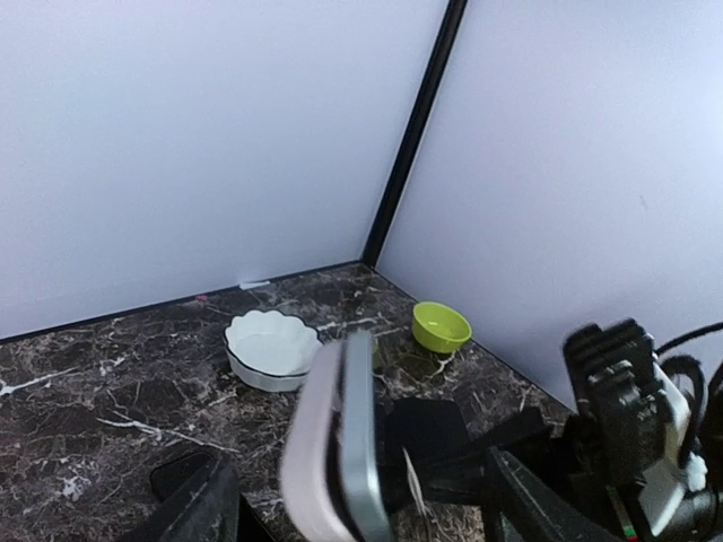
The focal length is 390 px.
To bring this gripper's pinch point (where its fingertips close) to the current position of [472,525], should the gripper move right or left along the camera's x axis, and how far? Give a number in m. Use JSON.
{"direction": "right", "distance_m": 0.027}

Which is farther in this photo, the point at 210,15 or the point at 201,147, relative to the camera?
the point at 201,147

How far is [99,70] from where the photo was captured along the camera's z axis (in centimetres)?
35.1

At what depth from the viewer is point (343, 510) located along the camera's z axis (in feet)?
0.273

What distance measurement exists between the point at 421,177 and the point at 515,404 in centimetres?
52.8

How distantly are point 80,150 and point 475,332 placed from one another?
805mm

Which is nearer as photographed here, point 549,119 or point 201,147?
point 201,147

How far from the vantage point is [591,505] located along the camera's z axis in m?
0.116

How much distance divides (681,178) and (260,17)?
731 mm

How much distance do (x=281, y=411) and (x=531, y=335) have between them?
0.535 metres

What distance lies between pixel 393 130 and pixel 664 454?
0.809m

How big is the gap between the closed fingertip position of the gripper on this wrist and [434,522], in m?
0.374

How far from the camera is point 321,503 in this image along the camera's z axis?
82 mm

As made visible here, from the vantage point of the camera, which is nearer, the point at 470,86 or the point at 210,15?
the point at 210,15

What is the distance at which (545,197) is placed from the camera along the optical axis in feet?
2.226

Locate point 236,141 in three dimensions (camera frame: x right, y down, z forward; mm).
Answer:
(-177, -200, 554)

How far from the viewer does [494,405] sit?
0.584 meters

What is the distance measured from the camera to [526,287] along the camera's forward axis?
2.397 feet

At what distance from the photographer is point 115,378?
41.2 cm

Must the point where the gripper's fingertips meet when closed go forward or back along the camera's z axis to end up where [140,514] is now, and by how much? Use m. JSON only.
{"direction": "forward", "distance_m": 0.191}

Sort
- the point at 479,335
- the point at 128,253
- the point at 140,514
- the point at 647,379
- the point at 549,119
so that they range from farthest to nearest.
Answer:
the point at 479,335, the point at 549,119, the point at 128,253, the point at 140,514, the point at 647,379

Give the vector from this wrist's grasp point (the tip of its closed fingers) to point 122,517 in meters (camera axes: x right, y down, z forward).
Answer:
(-0.221, 0.179, 0.180)

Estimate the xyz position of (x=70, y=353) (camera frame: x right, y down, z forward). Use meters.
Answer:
(-0.372, 0.108, 0.411)

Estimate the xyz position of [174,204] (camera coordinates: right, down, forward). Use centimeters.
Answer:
(-26.4, -10.0, 52.9)

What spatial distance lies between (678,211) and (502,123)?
1.272ft

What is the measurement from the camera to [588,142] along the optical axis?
599 mm

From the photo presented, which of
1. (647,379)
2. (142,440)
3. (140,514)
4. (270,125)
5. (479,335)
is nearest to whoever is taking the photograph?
(647,379)
